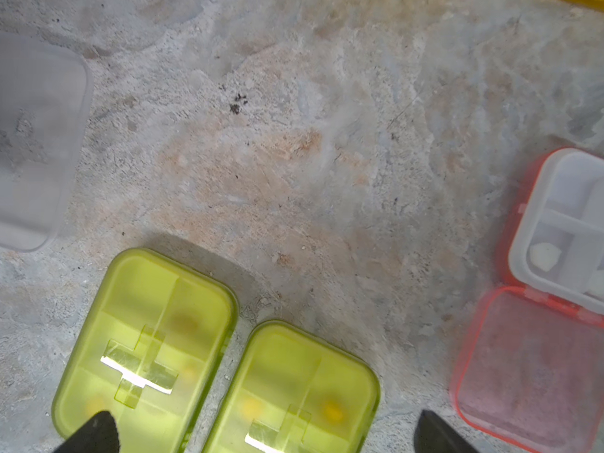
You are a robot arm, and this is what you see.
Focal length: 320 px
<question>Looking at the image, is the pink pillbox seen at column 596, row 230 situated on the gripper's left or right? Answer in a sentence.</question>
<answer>For alignment with the pink pillbox seen at column 596, row 230, the direction of travel is right.</answer>
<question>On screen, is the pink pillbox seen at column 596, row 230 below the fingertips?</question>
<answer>No.</answer>
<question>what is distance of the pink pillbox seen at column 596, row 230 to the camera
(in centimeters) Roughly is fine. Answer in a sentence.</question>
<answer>The pink pillbox seen at column 596, row 230 is at a depth of 16 cm.</answer>
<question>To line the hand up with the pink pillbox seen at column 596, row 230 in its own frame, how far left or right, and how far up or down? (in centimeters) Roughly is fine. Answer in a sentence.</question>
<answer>Aligning the claw with the pink pillbox seen at column 596, row 230 in the gripper frame takes 17 cm to the right and 2 cm up.</answer>
